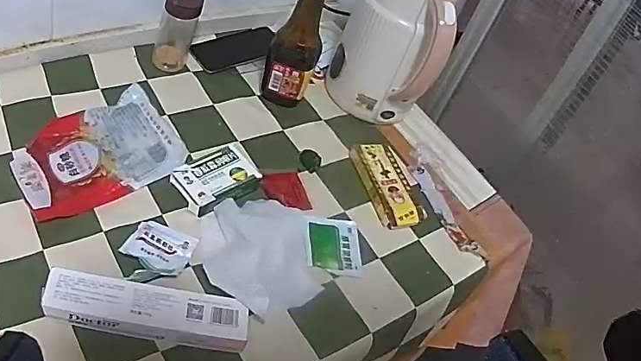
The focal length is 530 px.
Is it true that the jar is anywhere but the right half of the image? yes
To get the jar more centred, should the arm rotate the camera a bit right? no
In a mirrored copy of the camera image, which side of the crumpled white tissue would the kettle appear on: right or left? left
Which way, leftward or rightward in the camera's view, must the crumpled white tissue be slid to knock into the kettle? rightward
